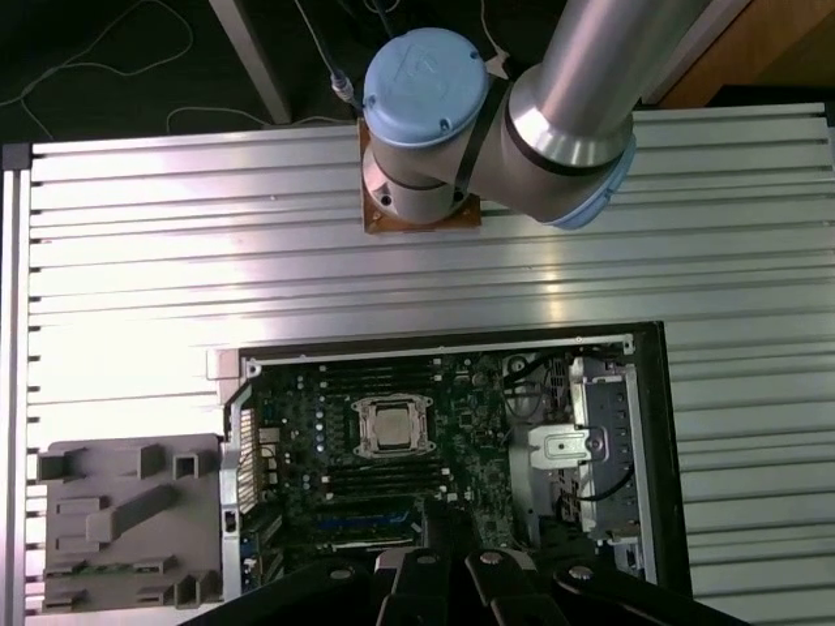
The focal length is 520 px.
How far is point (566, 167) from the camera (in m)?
0.440
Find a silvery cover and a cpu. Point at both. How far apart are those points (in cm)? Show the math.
Silvery cover: pixel (364, 429), depth ~ 64.7 cm
Cpu: pixel (394, 427), depth ~ 64.6 cm
Difference in the image plane ~ 3.8 cm
Depth difference = 64.7 - 64.6 = 0.1 cm
Distance = sqrt(difference in the image plane**2 + depth difference**2) = sqrt(3.8**2 + 0.1**2) = 3.8 cm
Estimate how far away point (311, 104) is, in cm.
159.7
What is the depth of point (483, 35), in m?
1.657
